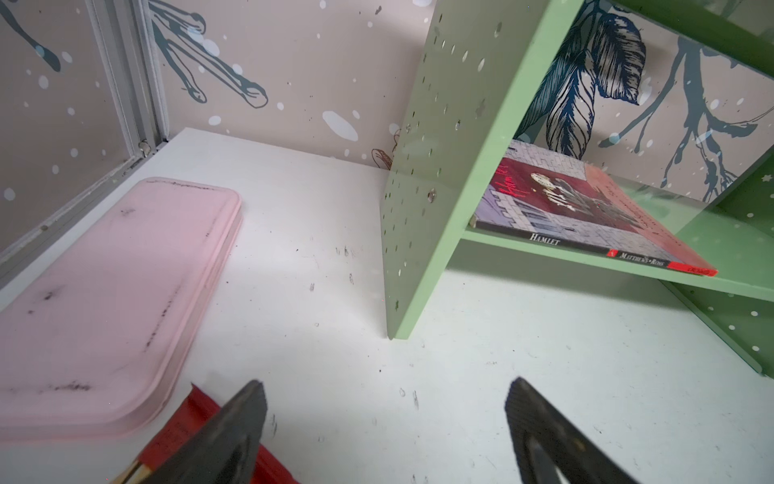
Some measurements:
fingertip aim correction toward the pink-and-red book at (587, 210): Right by 15.6cm, up by 1.0cm.
lateral gap from the jaws to the pink case at (113, 294): Left by 17.0cm.
jaw tips to the pink-and-red book at (587, 210) forward along the approach axis: 13.3cm.
TCP approach offset of the pink case at (113, 294): 7.4cm.
